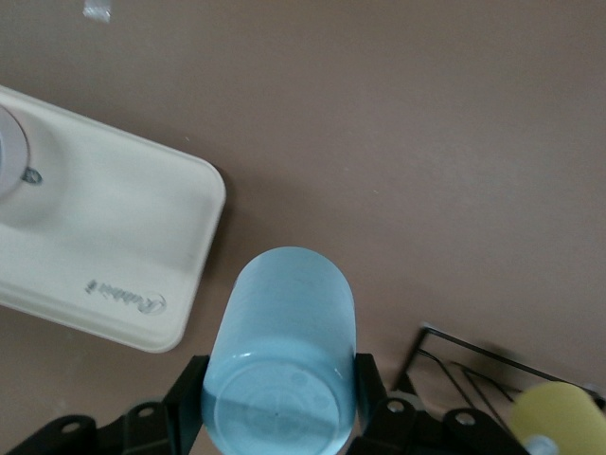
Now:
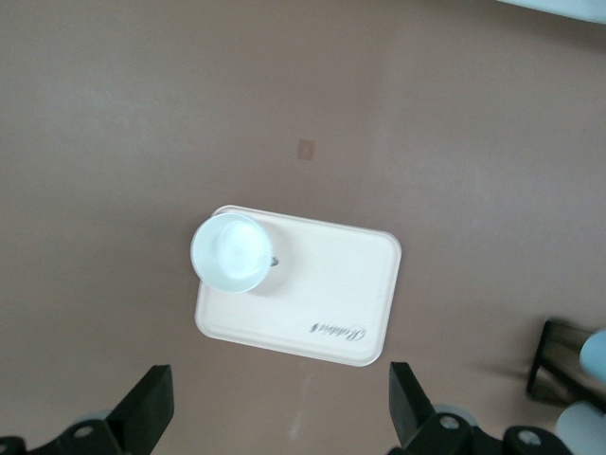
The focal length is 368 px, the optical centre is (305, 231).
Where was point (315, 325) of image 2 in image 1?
[93, 283]
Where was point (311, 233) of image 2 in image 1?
[96, 144]
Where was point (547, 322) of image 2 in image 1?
[424, 328]
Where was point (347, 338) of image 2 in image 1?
[139, 310]
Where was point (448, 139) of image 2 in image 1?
[324, 29]
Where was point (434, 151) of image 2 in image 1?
[299, 44]
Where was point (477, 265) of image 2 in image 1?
[339, 234]
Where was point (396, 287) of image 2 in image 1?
[216, 247]
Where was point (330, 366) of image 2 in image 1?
[111, 345]
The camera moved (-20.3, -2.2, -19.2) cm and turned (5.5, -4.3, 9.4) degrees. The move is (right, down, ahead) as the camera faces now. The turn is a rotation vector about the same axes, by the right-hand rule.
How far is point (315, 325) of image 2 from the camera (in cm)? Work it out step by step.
Match in image 1: (93, 283)
Lens distortion: small
Without the rotation = (93, 283) rotated by (-5.5, 4.3, -9.4) degrees = (138, 348)
Disparity in x = 138 - 315 = -177 px
Pixels from centre = 138 - 305 = -167 px
Depth = (focal length * move right - pixels from centre * move ahead) / disparity = (368 * (-20.3) - (-167) * (-19.2)) / (-177) = (-7470.4 - 3206.4) / (-177) = -10676.8 / (-177) = 60.3 cm
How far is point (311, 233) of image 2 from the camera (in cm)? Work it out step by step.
Match in image 1: (96, 144)
Lens distortion: small
Without the rotation = (96, 144) rotated by (-5.5, 4.3, -9.4) degrees = (126, 214)
Disparity in x = 126 - 311 = -185 px
Pixels from centre = 126 - 305 = -179 px
Depth = (focal length * move right - pixels from centre * move ahead) / disparity = (368 * (-20.3) - (-179) * (-19.2)) / (-185) = (-7470.4 - 3436.8) / (-185) = -10907.2 / (-185) = 59.0 cm
